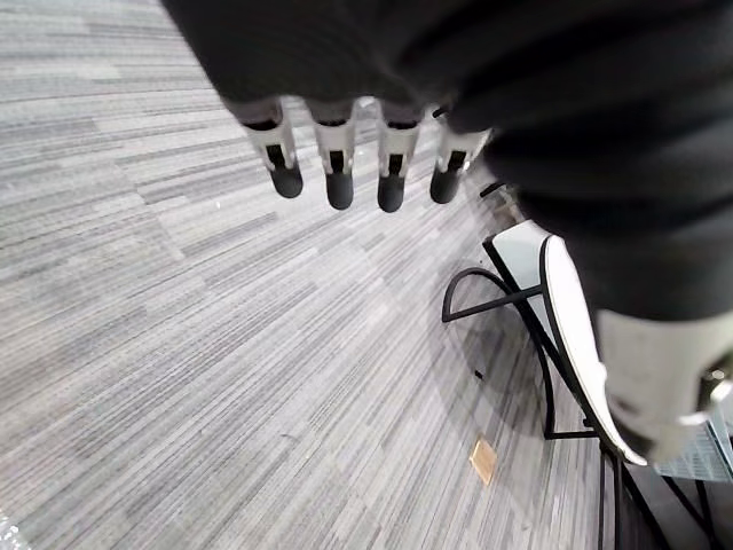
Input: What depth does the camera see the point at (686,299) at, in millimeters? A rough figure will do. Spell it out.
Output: seventy-one millimetres
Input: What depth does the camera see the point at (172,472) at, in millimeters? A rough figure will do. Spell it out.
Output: four hundred eighty-two millimetres
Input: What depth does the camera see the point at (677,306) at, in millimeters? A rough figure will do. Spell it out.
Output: seventy-three millimetres
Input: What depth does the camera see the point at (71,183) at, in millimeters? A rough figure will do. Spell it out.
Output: five hundred ten millimetres
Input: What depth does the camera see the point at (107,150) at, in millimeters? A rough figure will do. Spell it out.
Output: five hundred fifty-seven millimetres
